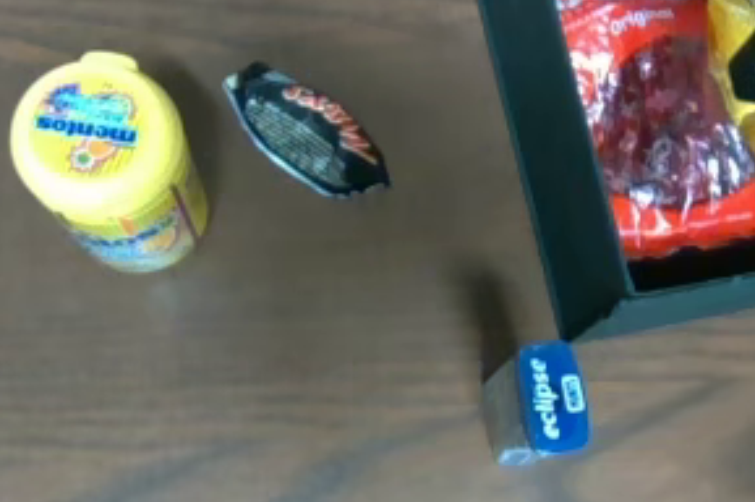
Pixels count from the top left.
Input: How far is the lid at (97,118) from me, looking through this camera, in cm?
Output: about 28.3 cm
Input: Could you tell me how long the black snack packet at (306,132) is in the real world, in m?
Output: about 0.077 m
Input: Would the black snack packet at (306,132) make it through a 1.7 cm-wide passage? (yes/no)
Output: no
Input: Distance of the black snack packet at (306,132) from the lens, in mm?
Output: about 375 mm
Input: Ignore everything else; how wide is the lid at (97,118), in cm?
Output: about 5.5 cm
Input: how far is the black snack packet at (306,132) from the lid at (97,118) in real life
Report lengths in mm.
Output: about 109 mm
